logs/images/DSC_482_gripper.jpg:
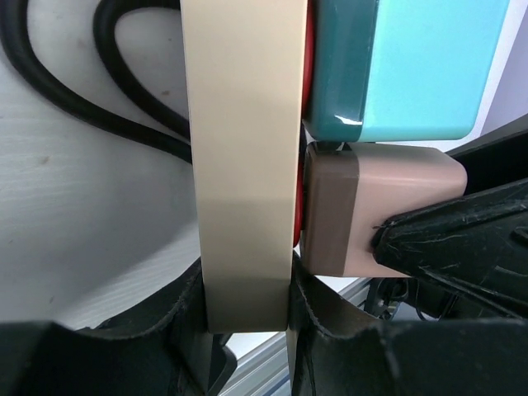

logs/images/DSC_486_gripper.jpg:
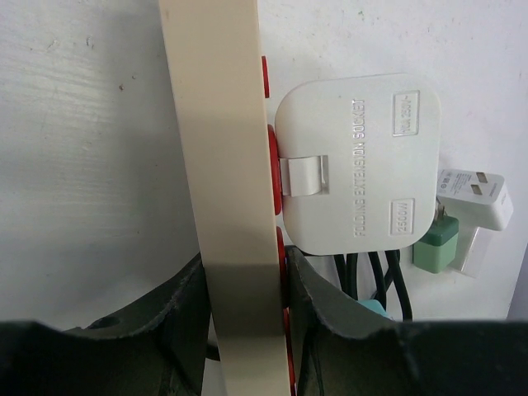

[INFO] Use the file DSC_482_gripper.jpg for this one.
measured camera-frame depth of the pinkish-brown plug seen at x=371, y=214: 100 mm
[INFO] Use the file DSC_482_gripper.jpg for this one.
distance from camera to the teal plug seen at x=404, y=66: 77 mm
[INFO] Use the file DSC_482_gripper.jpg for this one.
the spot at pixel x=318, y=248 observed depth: 105 mm
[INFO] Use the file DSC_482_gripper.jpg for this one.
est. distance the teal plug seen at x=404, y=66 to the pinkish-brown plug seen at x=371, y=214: 43 mm
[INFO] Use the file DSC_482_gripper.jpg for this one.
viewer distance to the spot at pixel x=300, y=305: 86 mm
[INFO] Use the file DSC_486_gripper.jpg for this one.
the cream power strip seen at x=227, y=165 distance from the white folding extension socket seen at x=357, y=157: 43 mm
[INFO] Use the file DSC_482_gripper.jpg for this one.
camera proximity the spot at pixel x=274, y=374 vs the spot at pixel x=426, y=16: the spot at pixel x=426, y=16
